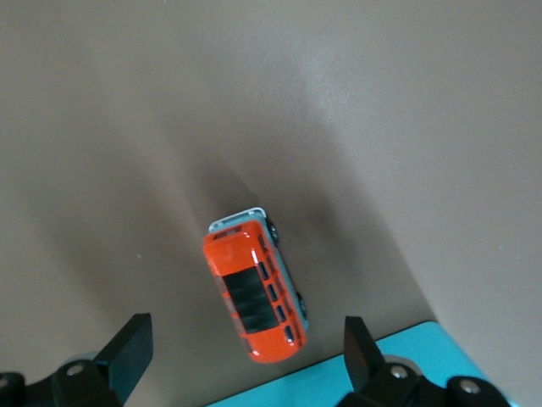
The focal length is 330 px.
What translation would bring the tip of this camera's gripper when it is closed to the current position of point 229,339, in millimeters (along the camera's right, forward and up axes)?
(-31, 147, -68)

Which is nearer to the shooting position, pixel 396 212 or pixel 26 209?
pixel 396 212

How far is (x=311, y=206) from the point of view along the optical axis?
0.276 metres

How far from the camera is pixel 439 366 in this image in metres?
0.232

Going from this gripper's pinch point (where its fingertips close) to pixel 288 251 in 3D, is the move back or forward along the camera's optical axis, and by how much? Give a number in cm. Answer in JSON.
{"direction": "forward", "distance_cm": 12.3}

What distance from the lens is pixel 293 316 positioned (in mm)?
256

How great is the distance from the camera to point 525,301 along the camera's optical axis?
277 millimetres

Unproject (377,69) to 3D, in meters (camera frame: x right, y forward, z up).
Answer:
(0.079, 0.248, 0.103)

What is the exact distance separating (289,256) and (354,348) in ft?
0.529

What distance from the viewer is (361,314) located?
29.3 cm

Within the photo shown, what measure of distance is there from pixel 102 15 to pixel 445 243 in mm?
334

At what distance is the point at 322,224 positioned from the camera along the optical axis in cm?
27.8

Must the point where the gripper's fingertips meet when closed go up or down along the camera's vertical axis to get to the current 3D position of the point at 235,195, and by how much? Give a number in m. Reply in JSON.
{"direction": "up", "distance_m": 0.068}

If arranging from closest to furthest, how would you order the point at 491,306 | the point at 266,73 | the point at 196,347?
the point at 266,73 < the point at 491,306 < the point at 196,347

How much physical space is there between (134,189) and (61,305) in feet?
0.478

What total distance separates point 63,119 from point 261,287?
8.66 inches

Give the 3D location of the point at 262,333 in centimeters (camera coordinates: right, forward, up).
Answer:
(-0.8, 25.0, -9.8)

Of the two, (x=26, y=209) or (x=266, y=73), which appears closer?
(x=266, y=73)

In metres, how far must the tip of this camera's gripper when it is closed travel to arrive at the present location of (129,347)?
0.059

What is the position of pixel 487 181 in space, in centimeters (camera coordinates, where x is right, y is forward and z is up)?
(17.0, 25.8, 1.8)

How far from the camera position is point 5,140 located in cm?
28.7

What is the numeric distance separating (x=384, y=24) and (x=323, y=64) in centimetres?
5.2

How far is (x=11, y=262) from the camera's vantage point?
1.029 ft

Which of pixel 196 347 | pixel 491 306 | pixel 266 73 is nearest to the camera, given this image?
pixel 266 73

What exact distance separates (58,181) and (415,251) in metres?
0.319

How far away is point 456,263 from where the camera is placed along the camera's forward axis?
275 millimetres

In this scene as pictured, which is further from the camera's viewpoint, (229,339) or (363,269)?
(229,339)
